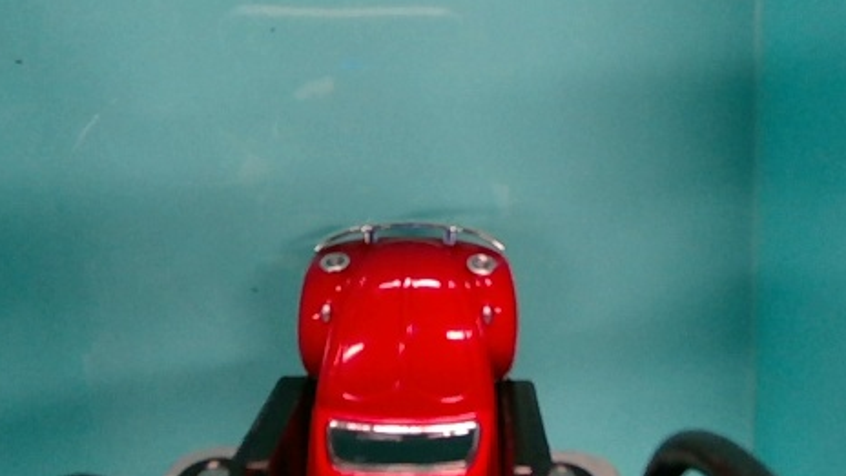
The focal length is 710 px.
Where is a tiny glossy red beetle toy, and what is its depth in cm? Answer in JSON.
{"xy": [407, 329], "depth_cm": 13.3}
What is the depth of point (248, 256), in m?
0.175
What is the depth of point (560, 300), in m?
0.189
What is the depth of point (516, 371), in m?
0.191
